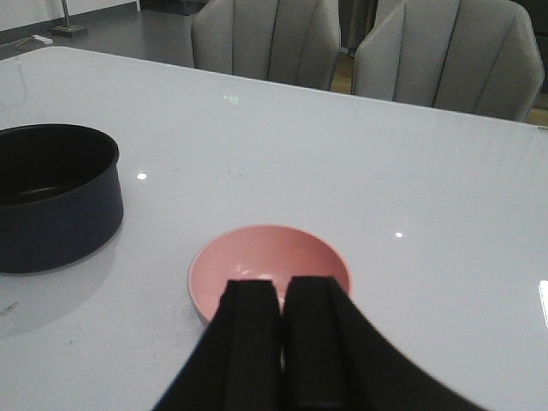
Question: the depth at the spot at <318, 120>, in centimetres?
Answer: 76.7 centimetres from the camera.

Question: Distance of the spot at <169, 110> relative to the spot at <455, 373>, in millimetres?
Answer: Somewhere around 622 millimetres.

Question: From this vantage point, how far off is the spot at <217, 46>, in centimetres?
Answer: It's about 131.1 centimetres away.

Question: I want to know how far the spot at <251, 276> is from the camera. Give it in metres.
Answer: The camera is 0.405 metres from the spot at <251, 276>.

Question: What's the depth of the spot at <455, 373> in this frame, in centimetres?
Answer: Depth: 34.8 centimetres.

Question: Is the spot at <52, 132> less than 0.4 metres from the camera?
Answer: no

